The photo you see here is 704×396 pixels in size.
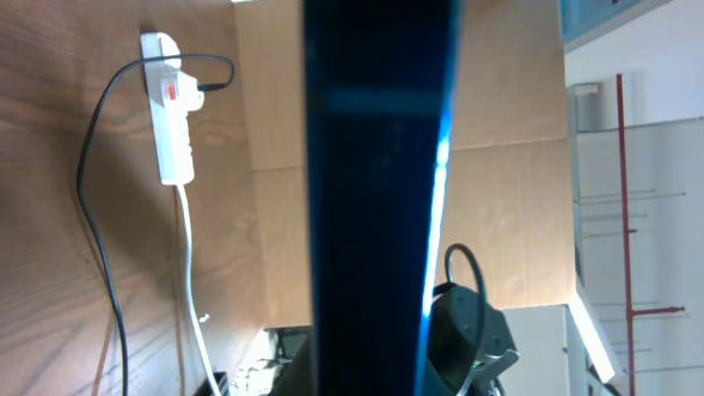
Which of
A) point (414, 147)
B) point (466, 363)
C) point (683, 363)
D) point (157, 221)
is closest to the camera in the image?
point (414, 147)

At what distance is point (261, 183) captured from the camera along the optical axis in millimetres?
1006

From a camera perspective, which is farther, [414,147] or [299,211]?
[299,211]

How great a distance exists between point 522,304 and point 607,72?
276.5 centimetres

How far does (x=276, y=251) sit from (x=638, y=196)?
3427mm

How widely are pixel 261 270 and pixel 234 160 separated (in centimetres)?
30.4

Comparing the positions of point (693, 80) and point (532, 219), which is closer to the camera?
point (532, 219)

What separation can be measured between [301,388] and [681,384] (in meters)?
4.732

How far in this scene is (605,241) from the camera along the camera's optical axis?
3325 millimetres

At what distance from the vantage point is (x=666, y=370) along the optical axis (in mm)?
3373

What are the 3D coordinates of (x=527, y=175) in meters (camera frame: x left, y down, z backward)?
(-0.432, -0.056, -0.938)

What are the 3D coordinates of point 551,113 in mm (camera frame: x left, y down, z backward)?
(-483, -205, -917)

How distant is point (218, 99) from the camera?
31.29 inches

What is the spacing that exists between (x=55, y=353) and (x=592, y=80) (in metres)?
3.853

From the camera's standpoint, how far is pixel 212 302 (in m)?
0.686

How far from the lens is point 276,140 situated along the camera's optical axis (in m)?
0.975

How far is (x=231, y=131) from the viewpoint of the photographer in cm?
86.3

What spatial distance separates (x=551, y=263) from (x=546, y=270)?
0.071 ft

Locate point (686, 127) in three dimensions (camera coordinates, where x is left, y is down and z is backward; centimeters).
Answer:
(-275.6, -58.0, -307.2)

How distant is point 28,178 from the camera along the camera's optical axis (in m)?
0.332

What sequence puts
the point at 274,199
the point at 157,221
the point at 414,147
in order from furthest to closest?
the point at 274,199, the point at 157,221, the point at 414,147

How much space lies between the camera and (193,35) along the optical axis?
0.703 meters

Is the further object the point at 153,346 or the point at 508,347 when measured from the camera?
the point at 153,346
